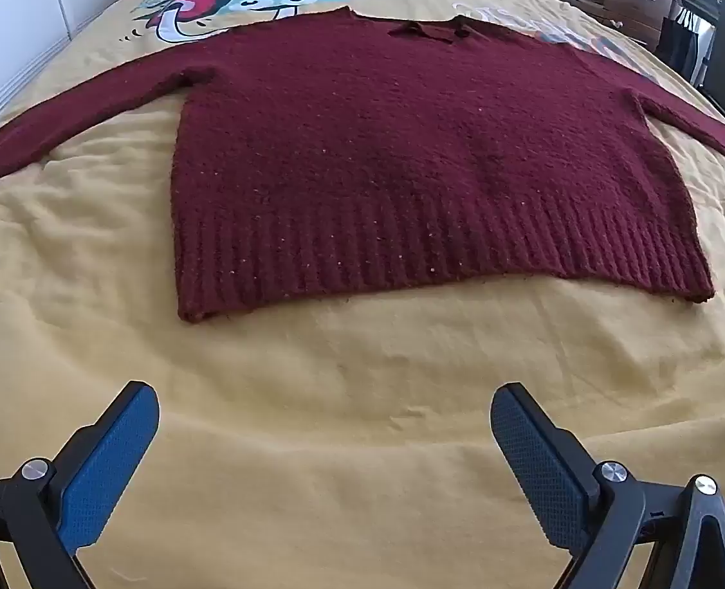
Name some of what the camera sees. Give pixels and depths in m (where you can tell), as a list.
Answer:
- yellow bedspread [320,447]
- dark red knitted sweater [422,158]: 0.278 m

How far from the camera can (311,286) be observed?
8.83 inches

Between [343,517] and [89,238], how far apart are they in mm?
258

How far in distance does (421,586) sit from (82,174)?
391 millimetres

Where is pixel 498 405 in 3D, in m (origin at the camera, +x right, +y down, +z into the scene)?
(0.041, 0.033, 0.109)

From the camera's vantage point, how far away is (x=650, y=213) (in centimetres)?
26.7

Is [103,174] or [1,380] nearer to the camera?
[1,380]

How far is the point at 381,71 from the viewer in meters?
0.355

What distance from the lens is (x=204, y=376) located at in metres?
0.201

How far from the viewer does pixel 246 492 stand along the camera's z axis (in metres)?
0.146

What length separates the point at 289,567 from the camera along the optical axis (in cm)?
12.9

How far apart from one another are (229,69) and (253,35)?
0.118 metres

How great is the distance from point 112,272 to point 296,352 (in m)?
0.142

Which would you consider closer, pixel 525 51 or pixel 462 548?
pixel 462 548

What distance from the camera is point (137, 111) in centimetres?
32.9

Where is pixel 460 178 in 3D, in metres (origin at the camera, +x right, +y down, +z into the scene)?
(0.072, -0.083, 0.271)

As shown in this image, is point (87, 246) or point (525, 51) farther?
point (525, 51)

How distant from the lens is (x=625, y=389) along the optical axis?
19.8 centimetres
